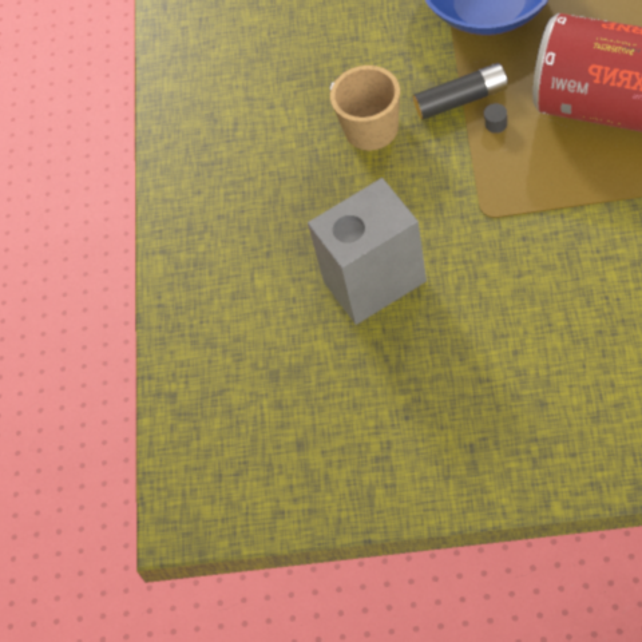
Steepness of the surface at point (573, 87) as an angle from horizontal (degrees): 60 degrees
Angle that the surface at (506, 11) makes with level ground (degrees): 0 degrees
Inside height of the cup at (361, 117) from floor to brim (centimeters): 4.0 centimetres
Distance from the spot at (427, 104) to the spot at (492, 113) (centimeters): 5.0 centimetres
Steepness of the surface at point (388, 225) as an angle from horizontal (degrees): 0 degrees
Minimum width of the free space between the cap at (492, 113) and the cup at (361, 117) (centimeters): 6.4 centimetres
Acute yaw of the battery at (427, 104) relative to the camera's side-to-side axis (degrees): 19 degrees
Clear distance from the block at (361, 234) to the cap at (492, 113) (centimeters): 11.6 centimetres
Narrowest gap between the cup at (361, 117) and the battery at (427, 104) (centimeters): 1.4 centimetres
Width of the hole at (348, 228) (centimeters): 2.2 centimetres
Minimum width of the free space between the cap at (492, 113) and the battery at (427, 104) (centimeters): 1.4 centimetres
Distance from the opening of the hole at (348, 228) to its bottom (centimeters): 0.7 centimetres
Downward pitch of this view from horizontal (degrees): 60 degrees
